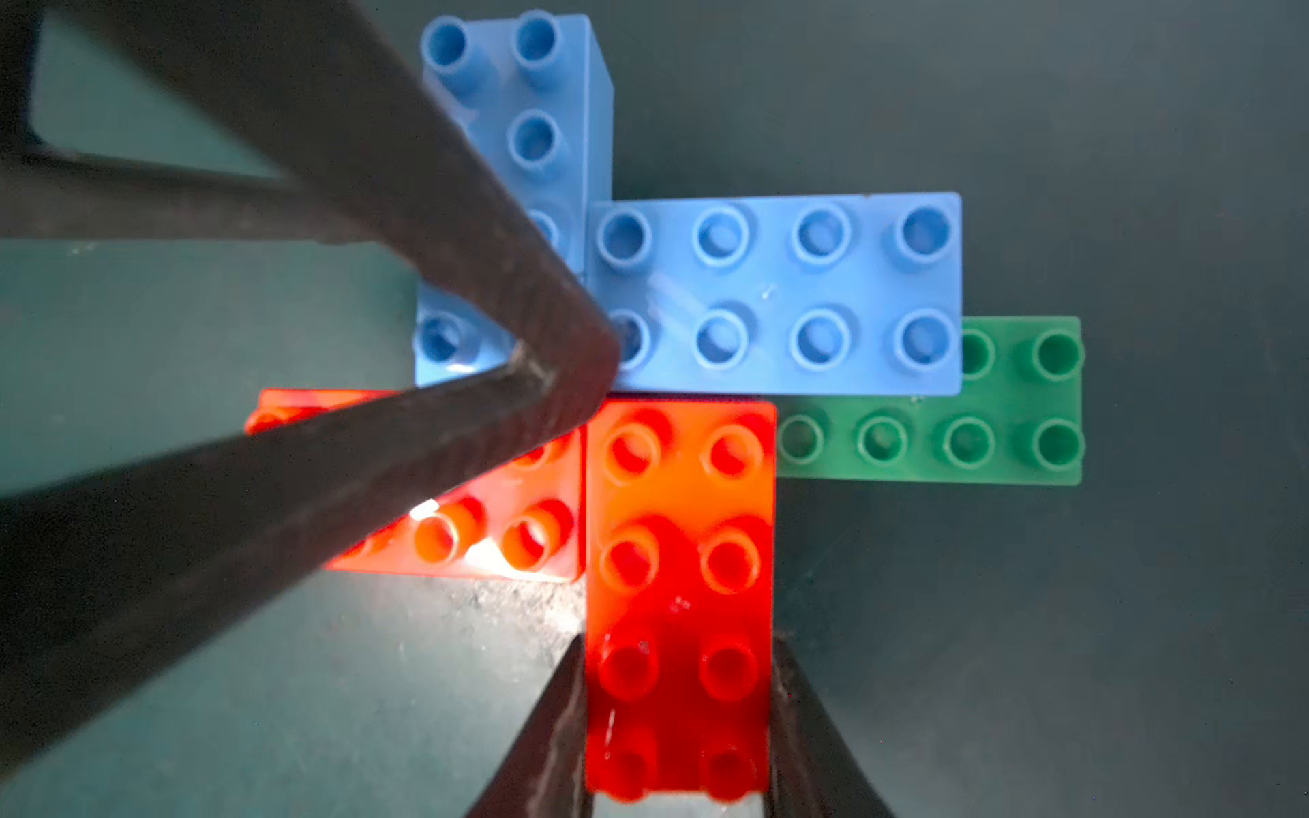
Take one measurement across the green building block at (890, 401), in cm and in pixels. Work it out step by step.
True size ~ 5.8 cm
Edges: (773, 401), (1080, 401)
Apparent size = 1080 - 773 = 307 px
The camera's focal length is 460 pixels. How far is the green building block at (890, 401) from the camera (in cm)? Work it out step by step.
Distance from the camera = focal length * true size / apparent size = 460 * 5.8 / 307 = 8.7 cm
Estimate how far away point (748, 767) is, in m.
0.076
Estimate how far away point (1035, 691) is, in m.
0.113
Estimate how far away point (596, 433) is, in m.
0.078
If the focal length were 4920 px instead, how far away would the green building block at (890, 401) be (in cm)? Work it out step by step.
Distance from the camera = focal length * true size / apparent size = 4920 * 5.8 / 307 = 93.0 cm
